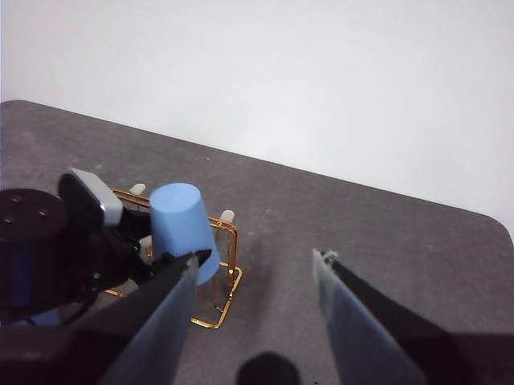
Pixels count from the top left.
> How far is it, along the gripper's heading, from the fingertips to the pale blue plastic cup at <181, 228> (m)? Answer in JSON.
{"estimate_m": 0.197}
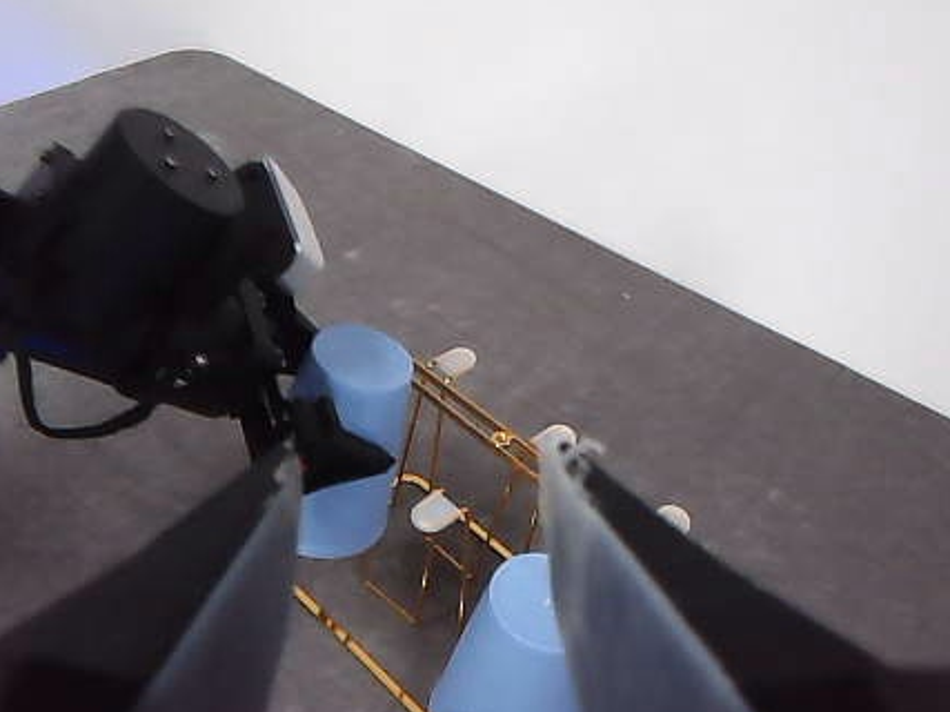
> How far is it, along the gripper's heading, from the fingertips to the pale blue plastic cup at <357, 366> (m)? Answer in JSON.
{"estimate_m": 0.301}
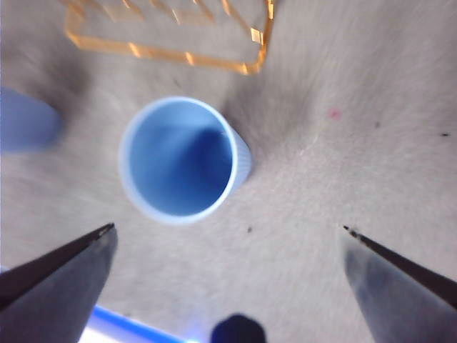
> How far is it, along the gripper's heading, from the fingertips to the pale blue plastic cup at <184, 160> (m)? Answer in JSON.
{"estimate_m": 0.171}
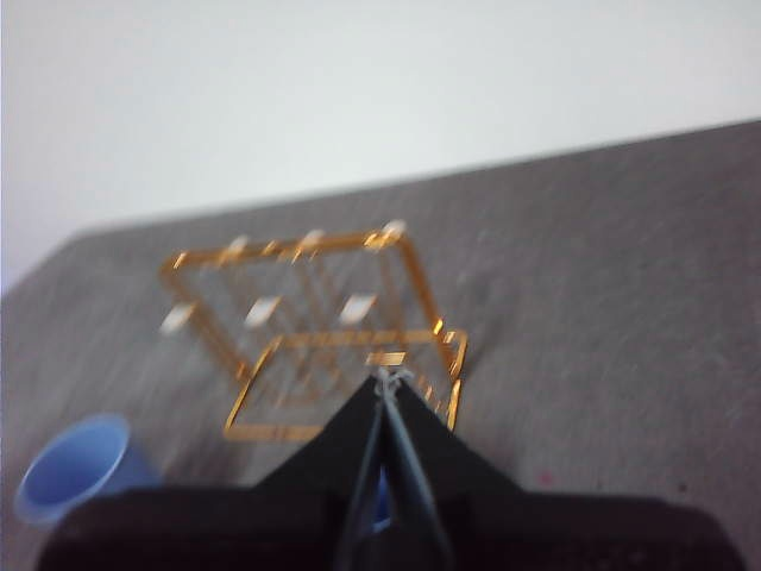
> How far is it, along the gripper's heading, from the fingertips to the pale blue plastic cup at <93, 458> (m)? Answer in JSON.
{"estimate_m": 0.250}
